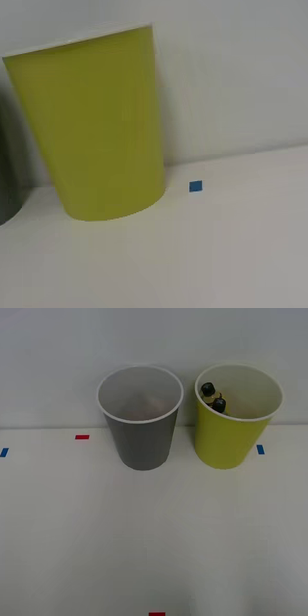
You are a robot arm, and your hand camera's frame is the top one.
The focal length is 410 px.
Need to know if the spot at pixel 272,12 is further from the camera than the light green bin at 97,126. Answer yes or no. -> yes
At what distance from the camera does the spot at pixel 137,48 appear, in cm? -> That's 49.8 cm.
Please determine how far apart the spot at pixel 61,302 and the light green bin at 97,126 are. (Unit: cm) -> About 21.2 cm apart.
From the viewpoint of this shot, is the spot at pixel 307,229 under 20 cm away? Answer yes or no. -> no
